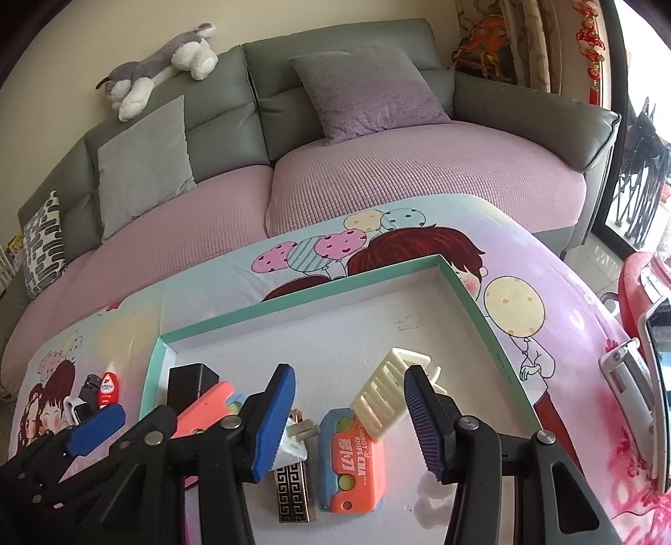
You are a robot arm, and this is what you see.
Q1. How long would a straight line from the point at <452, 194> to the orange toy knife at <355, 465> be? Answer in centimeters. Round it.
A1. about 38cm

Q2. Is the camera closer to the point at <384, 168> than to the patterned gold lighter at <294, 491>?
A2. nope

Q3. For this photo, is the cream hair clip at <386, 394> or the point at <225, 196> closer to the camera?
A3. the cream hair clip at <386, 394>

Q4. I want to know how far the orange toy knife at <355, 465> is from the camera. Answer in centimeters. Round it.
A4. about 13cm

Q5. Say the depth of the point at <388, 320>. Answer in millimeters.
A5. about 223mm

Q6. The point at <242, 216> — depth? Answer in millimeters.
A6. about 511mm

